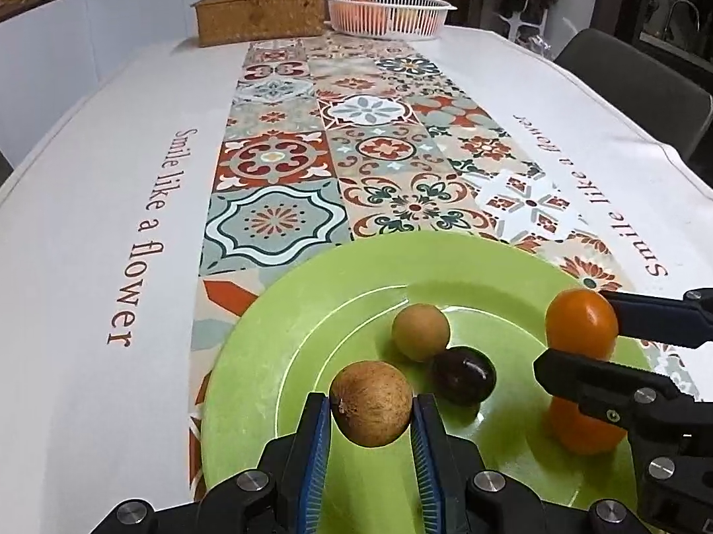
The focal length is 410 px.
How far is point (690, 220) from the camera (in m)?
0.33
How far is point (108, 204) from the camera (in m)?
0.28
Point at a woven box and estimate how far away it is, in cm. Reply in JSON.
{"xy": [261, 16], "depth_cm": 61.6}
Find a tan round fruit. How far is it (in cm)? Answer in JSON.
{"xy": [419, 331], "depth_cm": 18.1}
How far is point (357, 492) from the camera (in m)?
0.15
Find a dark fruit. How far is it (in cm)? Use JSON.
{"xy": [464, 375], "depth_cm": 16.9}
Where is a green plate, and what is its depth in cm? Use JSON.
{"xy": [256, 356], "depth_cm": 17.7}
